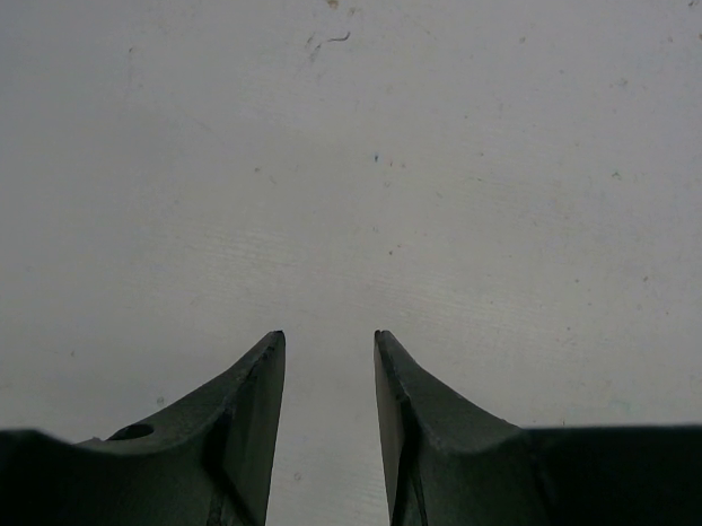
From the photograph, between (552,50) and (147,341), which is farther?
(552,50)

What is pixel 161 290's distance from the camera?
0.271 metres

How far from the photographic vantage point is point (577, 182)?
0.285 meters

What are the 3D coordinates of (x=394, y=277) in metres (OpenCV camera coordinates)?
(0.027, 0.009, 0.274)

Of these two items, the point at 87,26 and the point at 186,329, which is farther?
the point at 87,26

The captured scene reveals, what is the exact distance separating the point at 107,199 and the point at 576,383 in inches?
12.38

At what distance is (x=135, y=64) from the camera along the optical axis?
0.298 m

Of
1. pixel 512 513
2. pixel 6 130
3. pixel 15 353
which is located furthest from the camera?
pixel 6 130

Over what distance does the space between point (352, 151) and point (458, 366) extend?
15.1 cm

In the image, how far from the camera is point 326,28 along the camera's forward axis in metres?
0.304

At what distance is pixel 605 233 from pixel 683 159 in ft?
0.251

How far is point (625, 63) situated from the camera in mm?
300

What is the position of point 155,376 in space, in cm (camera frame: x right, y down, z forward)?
(-11.7, 6.8, 26.2)

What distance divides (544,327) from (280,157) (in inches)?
7.81

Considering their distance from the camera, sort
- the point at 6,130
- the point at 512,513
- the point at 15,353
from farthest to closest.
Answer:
the point at 6,130, the point at 15,353, the point at 512,513

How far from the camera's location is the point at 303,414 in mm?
259

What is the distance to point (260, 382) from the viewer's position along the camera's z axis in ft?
0.342

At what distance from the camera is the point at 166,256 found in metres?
0.275

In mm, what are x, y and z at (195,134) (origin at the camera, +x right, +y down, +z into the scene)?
(-102, -84, 290)

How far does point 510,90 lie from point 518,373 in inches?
7.33

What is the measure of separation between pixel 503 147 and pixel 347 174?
0.105 m

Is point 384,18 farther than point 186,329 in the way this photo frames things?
Yes

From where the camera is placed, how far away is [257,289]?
0.272 meters
